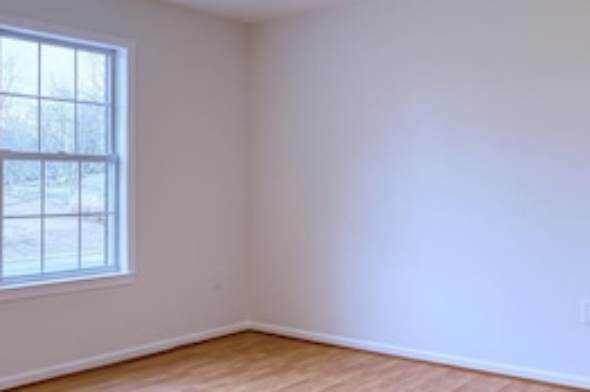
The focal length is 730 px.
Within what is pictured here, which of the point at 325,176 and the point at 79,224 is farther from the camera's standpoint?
the point at 325,176

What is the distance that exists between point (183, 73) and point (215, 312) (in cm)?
185

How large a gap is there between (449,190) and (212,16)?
225 cm

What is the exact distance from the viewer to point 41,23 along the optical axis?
176 inches

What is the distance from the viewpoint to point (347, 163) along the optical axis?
18.3 ft

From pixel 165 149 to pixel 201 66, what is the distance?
2.51 feet

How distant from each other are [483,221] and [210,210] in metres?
2.06

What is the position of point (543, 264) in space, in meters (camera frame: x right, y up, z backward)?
(1.54, -0.45, -4.66)

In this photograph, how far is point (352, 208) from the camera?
5534 mm

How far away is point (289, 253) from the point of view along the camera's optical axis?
5894mm

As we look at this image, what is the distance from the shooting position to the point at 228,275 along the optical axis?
5.90 meters

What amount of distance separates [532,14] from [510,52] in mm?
244

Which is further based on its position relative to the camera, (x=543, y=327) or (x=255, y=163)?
(x=255, y=163)

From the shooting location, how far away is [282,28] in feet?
19.6

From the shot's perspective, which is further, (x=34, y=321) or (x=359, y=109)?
(x=359, y=109)

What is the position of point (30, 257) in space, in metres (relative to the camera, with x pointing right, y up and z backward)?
(-1.66, -0.39, -4.44)

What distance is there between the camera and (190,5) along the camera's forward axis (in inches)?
215

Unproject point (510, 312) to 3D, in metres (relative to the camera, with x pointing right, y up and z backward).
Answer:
(1.38, -0.76, -4.77)

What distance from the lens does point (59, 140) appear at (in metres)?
4.64

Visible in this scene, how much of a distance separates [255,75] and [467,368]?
9.41 feet

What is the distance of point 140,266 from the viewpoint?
5075mm
